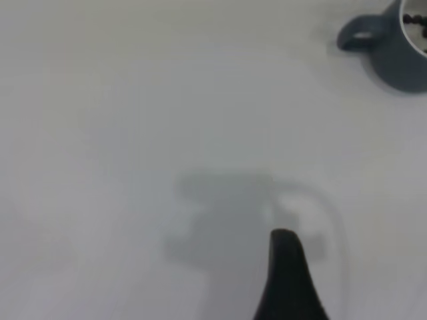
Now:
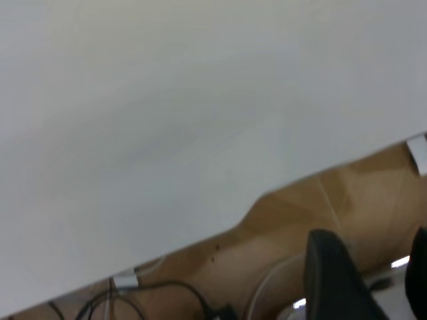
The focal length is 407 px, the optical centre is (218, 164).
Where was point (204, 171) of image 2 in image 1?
out of view
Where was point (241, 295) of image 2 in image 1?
out of view
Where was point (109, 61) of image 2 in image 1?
[272, 173]
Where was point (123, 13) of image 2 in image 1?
[303, 118]
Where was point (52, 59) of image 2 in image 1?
[214, 151]
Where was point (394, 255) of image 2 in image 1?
out of view
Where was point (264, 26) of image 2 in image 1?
out of view
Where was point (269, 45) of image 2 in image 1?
out of view
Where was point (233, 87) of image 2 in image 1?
[403, 250]
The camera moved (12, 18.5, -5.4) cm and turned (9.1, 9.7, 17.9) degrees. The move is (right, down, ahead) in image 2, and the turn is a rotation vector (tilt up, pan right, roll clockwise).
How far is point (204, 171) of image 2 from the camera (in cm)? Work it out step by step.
Match in image 1: out of view, so can't triangulate
Depth ~ 43.6 cm
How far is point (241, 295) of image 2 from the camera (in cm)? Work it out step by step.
Match in image 1: out of view, so can't triangulate
Depth ~ 117.3 cm
